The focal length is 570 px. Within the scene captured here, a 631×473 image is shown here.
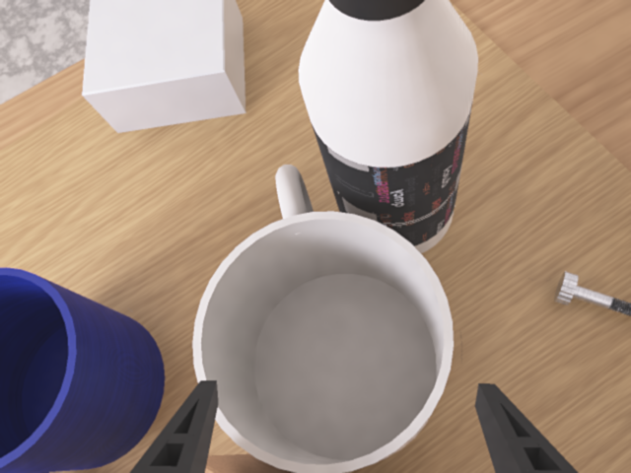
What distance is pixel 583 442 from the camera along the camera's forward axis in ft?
0.785

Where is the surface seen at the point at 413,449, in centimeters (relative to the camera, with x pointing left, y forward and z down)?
(-4.3, 24.9, 9.3)

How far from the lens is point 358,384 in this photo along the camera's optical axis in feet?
0.846

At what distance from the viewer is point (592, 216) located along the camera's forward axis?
0.271 m

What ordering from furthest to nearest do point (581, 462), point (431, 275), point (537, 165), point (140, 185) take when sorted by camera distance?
point (140, 185) → point (537, 165) → point (581, 462) → point (431, 275)

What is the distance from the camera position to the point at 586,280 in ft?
0.858

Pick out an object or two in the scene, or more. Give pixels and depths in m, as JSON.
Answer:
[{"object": "box", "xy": [164, 61], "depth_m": 0.294}, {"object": "bolt", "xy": [587, 295], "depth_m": 0.250}, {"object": "mug", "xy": [323, 339], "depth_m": 0.268}, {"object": "bottle", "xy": [391, 109], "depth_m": 0.164}]

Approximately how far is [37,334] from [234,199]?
0.387 feet

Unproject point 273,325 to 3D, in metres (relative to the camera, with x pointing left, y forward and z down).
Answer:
(0.020, 0.274, 0.043)

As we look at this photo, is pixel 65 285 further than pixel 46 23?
No

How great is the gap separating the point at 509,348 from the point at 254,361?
117 mm

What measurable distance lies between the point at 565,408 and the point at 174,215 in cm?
21.2

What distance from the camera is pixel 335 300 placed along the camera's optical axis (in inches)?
10.75

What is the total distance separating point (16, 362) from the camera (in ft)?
0.909

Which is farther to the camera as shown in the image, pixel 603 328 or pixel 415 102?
pixel 603 328

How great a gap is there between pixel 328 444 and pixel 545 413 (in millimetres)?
94

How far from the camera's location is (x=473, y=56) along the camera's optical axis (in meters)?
0.174

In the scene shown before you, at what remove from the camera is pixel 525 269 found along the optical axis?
26.8 centimetres
